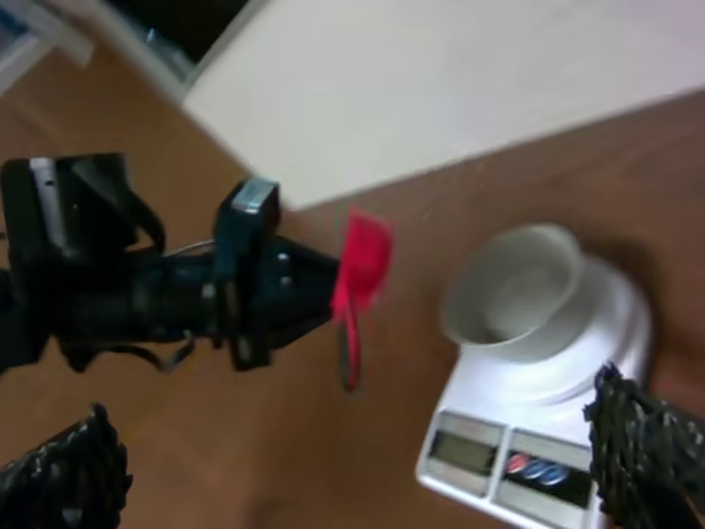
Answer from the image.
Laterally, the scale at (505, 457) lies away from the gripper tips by 12 cm right.
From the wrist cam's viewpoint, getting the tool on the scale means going down.
